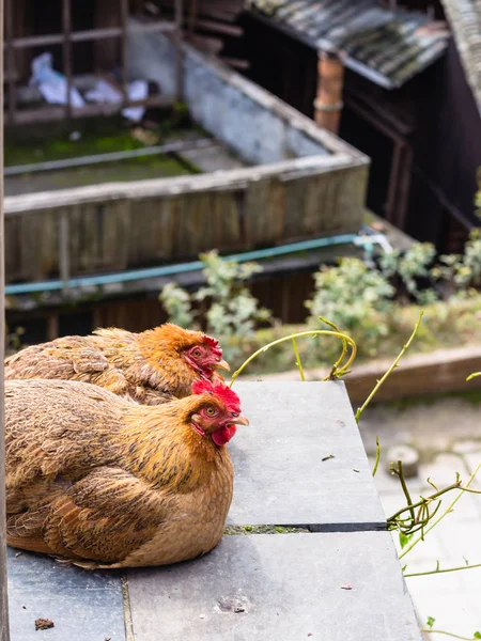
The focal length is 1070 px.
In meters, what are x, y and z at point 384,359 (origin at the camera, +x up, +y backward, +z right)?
(-0.35, -9.73, 1.30)

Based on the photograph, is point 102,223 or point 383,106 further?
point 383,106

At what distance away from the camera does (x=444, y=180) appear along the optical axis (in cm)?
1450

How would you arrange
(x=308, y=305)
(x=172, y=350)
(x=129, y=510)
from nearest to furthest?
(x=129, y=510) → (x=172, y=350) → (x=308, y=305)

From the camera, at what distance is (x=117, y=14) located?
14336 millimetres

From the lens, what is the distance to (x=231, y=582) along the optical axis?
3773 mm

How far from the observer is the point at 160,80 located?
15.0 metres

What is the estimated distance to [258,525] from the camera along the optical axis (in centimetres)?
407

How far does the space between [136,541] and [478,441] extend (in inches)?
258

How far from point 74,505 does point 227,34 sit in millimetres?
12065

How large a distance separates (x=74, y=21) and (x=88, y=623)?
39.6 ft

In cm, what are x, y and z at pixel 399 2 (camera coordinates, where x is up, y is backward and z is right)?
(446, -1504, 223)

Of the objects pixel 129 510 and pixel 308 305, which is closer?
pixel 129 510

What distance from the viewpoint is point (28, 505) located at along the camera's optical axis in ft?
12.5

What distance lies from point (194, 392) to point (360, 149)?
12107 mm

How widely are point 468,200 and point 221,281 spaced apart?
536cm

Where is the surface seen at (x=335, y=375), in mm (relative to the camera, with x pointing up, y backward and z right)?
(-256, -4984, 440)

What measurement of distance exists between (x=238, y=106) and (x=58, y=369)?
31.1 feet

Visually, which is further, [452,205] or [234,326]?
[452,205]

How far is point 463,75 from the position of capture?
1355cm

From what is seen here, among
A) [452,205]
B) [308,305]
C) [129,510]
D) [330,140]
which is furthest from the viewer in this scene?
[452,205]

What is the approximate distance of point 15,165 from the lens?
13.2m

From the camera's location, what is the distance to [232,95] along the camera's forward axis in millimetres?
13508
